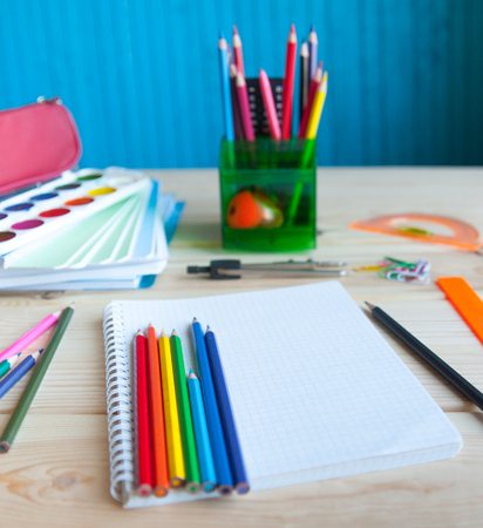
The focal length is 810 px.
Does the green colored pencil seen at (185,417) lie beyond 54 cm of the camera? Return a boolean. False
Who's farther from the camera here, the blue colored pencil seen at (212,412) or the point at (238,168)? The point at (238,168).
what depth is the point at (271,205) at Roughly 66.7 cm.
